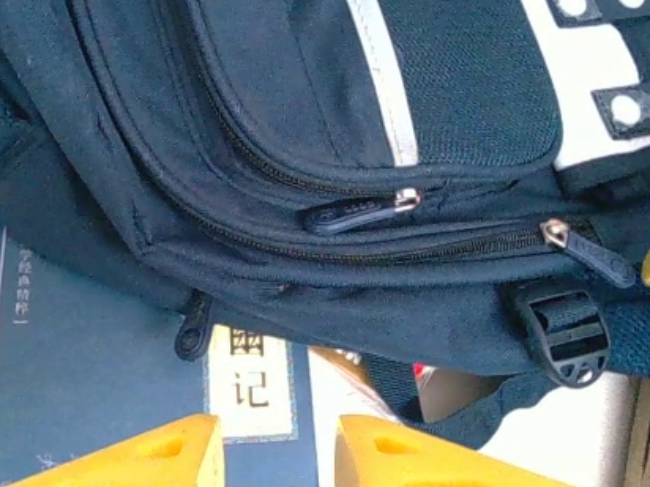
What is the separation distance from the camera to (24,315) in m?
0.219

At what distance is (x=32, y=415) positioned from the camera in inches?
8.31

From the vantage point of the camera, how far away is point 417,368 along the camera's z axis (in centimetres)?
26.5

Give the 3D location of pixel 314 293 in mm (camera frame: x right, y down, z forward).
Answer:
(-4, 18, 227)

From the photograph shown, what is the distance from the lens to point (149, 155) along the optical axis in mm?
185

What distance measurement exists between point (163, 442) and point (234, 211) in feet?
0.393

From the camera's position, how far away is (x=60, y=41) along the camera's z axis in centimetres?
17.1

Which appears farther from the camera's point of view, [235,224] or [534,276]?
[534,276]

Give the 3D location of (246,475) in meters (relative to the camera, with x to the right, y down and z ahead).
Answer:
(-0.029, 0.085, 0.230)

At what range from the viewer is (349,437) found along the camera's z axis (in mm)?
84

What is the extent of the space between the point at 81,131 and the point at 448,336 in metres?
0.151

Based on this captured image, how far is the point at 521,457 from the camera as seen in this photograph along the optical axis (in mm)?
283

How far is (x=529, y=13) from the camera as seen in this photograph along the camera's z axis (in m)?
0.284

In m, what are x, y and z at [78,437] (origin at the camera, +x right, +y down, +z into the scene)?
(-0.087, 0.068, 0.214)

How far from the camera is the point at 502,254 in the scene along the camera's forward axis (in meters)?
0.241

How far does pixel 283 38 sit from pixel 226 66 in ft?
0.082

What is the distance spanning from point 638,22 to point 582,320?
0.513ft

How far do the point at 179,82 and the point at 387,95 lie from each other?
0.223ft

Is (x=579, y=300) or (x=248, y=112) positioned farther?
(x=579, y=300)

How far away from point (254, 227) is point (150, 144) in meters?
0.042

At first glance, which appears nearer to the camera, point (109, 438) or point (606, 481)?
point (109, 438)
